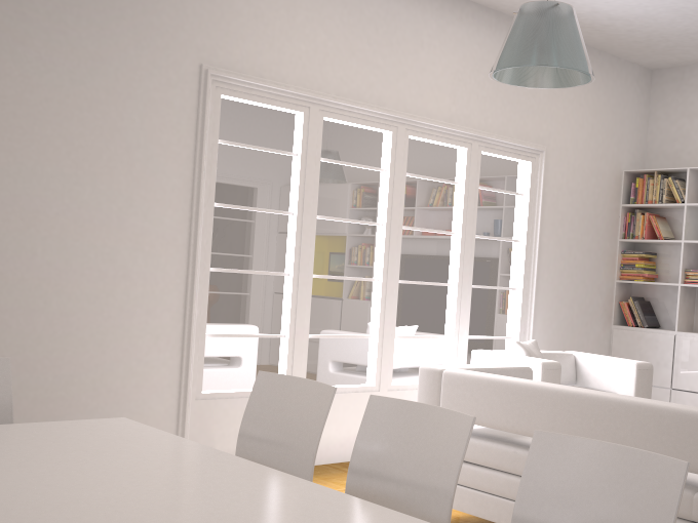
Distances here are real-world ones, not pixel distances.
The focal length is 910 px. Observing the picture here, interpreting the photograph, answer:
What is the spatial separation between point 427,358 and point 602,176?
2.64m

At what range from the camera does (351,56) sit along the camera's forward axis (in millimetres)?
6314

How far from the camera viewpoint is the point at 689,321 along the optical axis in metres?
8.07

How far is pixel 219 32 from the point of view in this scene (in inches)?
222

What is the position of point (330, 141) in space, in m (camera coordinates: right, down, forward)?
(-0.13, -0.82, 6.28)

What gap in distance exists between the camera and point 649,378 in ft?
21.3

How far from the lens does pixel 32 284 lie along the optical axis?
495cm

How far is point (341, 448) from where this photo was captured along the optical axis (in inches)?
251

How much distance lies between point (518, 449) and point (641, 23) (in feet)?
14.0

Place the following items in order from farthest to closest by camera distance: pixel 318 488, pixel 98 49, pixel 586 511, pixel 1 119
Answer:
pixel 98 49
pixel 1 119
pixel 318 488
pixel 586 511

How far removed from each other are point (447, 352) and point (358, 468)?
13.7ft

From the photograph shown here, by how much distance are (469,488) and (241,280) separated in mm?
2056

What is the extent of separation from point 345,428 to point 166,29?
290 cm

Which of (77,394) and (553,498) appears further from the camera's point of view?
(77,394)

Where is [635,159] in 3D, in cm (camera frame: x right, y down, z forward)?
(274, -98, 862)

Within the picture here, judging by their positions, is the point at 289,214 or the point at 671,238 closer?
the point at 289,214

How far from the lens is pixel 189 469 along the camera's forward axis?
269 centimetres

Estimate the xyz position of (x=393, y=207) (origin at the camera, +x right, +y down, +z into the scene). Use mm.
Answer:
(326, -390, 6614)

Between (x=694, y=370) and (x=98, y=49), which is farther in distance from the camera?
(x=694, y=370)

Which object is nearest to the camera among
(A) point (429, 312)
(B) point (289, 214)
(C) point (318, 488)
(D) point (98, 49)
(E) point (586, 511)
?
(E) point (586, 511)

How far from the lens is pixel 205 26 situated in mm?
5576

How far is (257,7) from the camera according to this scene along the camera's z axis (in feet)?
19.0

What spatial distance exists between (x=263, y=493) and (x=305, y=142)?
3914mm
